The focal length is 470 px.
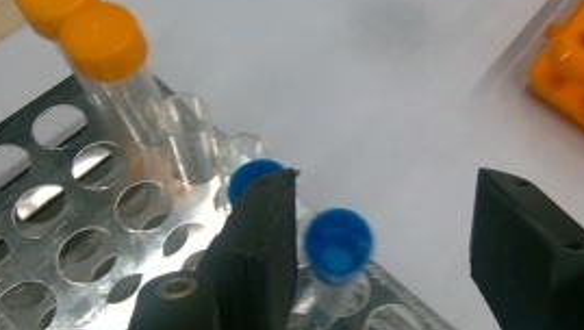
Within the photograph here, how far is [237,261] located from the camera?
0.236 ft

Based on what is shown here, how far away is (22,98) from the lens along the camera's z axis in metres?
0.276

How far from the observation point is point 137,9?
308 mm

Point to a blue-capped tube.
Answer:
[339, 242]

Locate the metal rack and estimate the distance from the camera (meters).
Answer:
(22,242), 0.165 meters

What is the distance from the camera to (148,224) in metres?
0.168

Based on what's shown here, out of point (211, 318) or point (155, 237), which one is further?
point (155, 237)

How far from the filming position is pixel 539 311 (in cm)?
7.1

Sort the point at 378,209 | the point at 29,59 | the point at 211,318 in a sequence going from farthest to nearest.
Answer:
the point at 29,59 → the point at 378,209 → the point at 211,318

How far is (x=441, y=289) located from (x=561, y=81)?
0.141m

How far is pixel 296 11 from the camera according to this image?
0.312 meters

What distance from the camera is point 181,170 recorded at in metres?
0.178

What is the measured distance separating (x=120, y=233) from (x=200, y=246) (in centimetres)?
2.8

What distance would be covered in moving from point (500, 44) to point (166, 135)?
0.768 ft

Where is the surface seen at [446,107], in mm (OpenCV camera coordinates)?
(95, -35, 281)

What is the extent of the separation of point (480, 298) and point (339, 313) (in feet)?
0.362

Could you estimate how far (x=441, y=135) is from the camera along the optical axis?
272mm

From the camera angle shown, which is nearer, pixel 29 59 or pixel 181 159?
pixel 181 159

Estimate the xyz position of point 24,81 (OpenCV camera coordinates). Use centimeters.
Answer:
(-14.9, -4.7, 28.1)
